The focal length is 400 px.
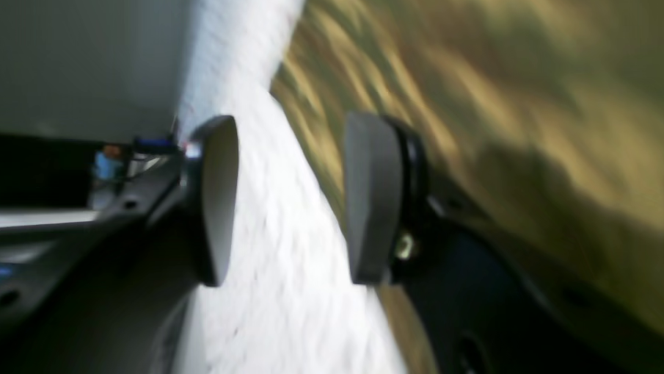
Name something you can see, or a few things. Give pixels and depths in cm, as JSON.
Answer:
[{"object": "T-shirt", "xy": [522, 87], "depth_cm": 17.4}]

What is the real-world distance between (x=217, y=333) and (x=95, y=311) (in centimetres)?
49.6

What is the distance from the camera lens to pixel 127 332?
0.074 metres

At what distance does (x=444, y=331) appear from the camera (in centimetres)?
8.6

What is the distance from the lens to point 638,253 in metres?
0.138

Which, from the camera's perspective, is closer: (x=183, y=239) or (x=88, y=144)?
(x=183, y=239)

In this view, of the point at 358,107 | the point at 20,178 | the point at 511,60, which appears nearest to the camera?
the point at 511,60

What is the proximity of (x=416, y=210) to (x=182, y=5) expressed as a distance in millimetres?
709

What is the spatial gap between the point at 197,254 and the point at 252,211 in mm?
354

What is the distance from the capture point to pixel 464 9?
20.2cm

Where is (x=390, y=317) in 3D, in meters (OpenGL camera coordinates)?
(0.034, -0.076, -0.239)

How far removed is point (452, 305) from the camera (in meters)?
0.083

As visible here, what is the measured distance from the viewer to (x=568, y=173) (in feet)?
0.517

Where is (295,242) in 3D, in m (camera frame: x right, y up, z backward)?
(-0.033, -0.048, -0.350)

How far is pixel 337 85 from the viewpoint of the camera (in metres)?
0.299

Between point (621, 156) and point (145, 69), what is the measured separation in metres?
0.754

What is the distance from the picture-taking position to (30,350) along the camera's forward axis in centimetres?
5.2

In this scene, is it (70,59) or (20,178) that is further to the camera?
(20,178)
